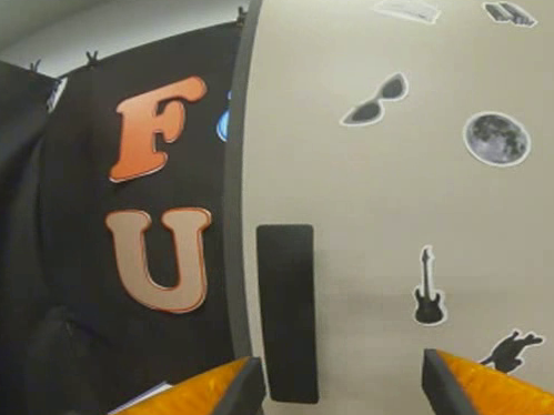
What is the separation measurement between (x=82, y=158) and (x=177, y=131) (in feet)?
1.136

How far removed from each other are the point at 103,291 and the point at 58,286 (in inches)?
7.89

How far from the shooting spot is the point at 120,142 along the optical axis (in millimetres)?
940

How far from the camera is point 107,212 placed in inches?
36.84

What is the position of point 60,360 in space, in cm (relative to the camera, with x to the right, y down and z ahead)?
(-70.9, 51.3, 89.9)

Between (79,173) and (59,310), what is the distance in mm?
476

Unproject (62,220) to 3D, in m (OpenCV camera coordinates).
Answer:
(-0.660, 0.028, 0.975)

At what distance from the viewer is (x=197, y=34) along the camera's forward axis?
0.929 meters

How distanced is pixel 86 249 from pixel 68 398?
56.5 cm

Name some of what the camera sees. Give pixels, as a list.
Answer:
- dark handle (288, 313)
- moon disc (496, 139)
- cabinet door (540, 190)
- guitar (425, 295)

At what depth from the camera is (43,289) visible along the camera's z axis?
94.3cm

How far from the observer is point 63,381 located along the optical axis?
0.882m

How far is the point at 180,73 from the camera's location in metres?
0.912

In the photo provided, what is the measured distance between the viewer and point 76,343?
3.076 ft

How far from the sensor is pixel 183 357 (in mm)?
844
